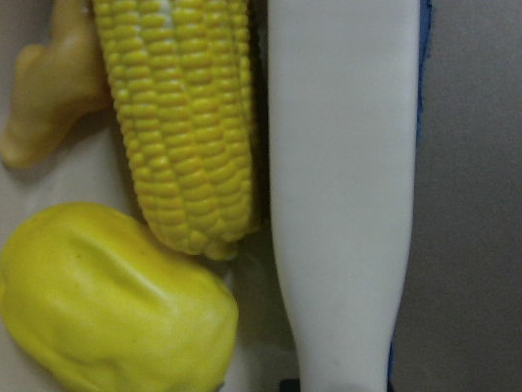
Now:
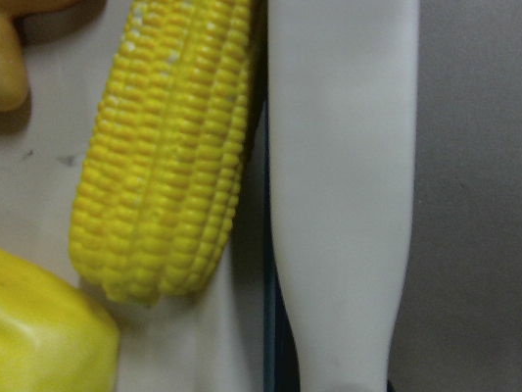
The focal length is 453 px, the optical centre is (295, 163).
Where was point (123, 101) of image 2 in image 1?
moved
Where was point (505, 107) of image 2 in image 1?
out of view
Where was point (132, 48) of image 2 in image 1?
moved
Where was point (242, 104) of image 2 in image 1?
moved
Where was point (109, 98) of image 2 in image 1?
moved
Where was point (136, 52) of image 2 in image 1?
moved
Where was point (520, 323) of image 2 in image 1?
out of view
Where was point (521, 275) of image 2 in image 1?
out of view
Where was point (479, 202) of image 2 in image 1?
out of view
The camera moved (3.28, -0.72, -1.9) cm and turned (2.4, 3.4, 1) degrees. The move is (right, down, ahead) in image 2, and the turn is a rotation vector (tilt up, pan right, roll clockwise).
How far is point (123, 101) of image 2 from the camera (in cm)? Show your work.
Match in image 1: it moved, so can't triangulate
Depth ≈ 14.5 cm
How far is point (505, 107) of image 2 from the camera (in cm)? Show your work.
Match in image 1: out of view, so can't triangulate
Depth ≈ 20.2 cm
